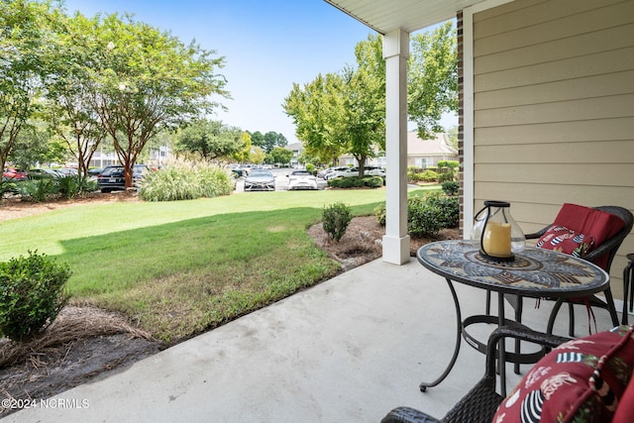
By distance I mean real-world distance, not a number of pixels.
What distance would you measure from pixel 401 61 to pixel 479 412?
11.7 ft

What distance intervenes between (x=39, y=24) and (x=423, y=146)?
27.6 meters

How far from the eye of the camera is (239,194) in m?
10.9

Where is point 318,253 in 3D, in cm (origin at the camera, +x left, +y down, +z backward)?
(-2, 56, -420)

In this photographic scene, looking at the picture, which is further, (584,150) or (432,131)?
(432,131)

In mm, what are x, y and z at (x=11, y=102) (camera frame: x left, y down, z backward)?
(7506, -2676, -7672)

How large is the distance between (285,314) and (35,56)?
28.8ft

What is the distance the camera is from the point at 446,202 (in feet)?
17.5

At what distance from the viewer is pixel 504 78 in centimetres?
308

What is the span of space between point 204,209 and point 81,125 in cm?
687

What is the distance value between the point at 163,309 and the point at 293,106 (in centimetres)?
1449

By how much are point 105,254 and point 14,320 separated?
8.08 feet

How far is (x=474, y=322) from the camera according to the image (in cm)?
177

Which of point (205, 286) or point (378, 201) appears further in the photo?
point (378, 201)

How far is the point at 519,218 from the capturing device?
121 inches

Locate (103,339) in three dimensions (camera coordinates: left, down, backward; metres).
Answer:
(1.48, 0.89, -2.17)

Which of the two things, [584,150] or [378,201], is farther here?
[378,201]

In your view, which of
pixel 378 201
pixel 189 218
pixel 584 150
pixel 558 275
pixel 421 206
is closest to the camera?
pixel 558 275

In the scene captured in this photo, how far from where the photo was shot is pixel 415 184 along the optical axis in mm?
17406

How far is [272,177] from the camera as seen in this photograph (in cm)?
1402

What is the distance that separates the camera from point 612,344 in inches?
22.6

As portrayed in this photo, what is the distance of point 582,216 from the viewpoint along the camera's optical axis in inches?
83.1

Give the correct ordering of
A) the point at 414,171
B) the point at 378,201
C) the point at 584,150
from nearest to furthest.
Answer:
the point at 584,150 → the point at 378,201 → the point at 414,171
